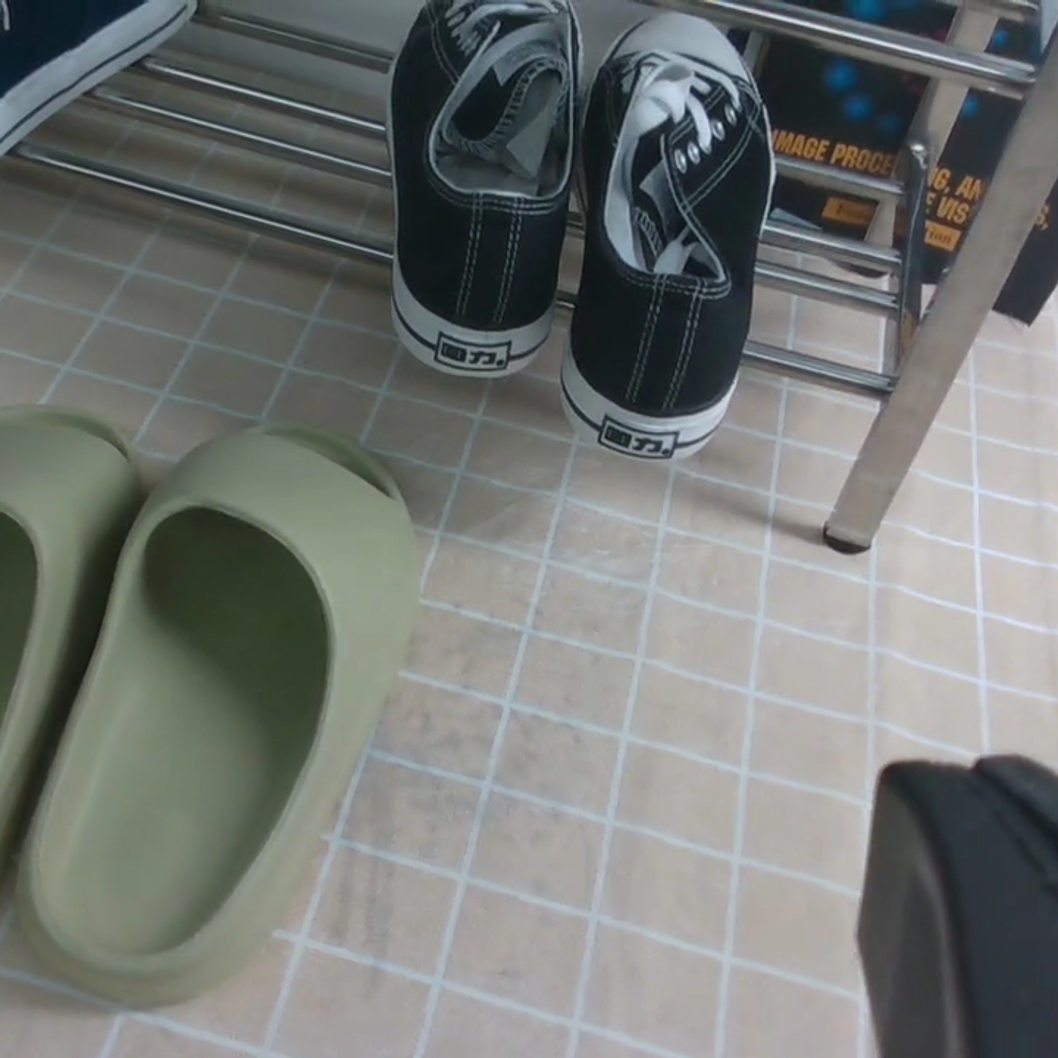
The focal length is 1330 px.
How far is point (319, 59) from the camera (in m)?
0.759
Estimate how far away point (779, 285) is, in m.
0.633
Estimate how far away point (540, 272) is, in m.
0.514
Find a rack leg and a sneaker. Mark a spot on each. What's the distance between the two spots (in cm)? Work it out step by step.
Rack leg: pixel (923, 369), depth ≈ 52.4 cm
Sneaker: pixel (485, 68), depth ≈ 50.5 cm
Gap across the image ≈ 20.5 cm
Depth gap = 52.4 − 50.5 = 1.9 cm
Total distance = √(gap across the image² + depth gap²) = √(20.5² + 1.9²) = 20.6 cm
